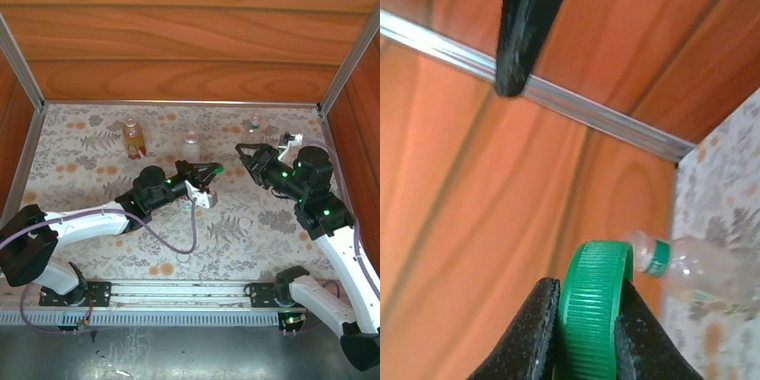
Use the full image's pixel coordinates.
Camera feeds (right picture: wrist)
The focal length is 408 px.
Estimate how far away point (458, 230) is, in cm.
62.6
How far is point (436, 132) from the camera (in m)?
0.693
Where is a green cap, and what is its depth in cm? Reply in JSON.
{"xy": [589, 327], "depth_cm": 7.2}
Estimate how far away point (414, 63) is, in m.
0.743
